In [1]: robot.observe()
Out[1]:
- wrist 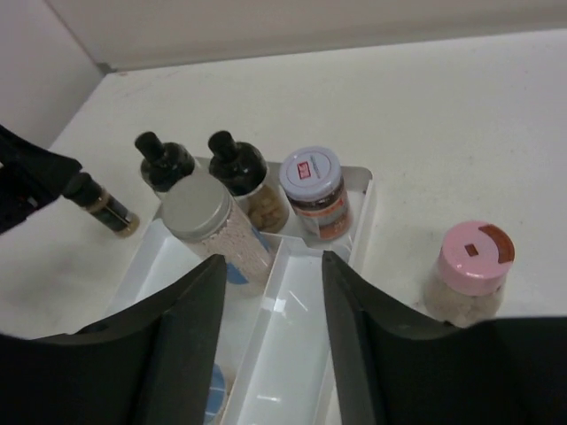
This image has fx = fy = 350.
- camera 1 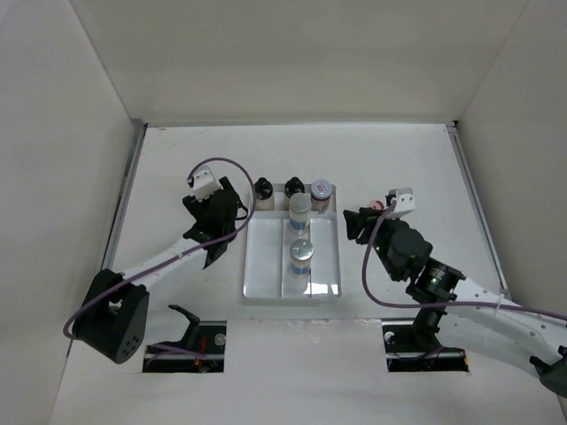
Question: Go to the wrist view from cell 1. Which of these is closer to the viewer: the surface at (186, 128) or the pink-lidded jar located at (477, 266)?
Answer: The pink-lidded jar located at (477, 266).

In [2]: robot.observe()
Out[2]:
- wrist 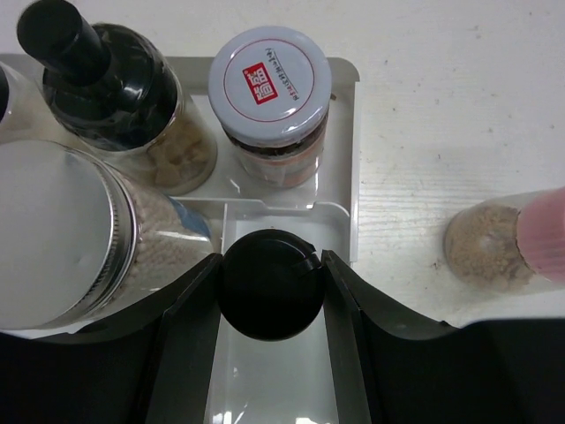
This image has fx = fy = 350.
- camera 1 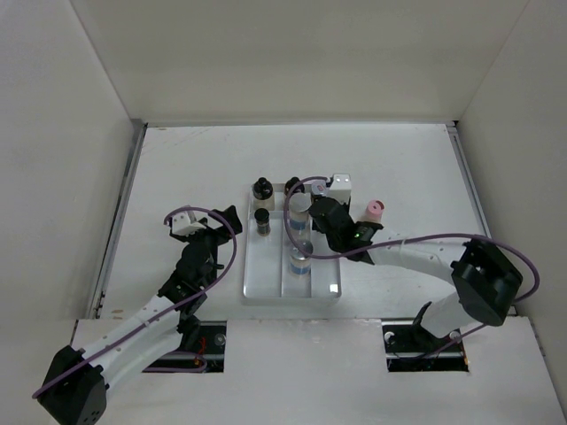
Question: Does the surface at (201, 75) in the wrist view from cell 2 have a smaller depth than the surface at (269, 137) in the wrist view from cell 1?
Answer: Yes.

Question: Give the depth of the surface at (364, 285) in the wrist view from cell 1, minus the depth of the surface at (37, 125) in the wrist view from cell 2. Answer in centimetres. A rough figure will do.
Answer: -10 centimeters.

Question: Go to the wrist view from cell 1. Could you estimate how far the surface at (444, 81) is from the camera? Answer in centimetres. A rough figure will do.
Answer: 49 centimeters.

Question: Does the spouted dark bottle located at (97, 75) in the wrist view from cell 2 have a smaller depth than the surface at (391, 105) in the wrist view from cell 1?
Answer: Yes.

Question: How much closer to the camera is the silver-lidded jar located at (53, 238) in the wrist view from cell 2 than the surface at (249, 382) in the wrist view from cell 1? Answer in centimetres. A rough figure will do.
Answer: 24 centimeters.

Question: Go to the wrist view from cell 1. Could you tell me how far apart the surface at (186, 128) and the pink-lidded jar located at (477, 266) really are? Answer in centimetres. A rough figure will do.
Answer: 51 centimeters.

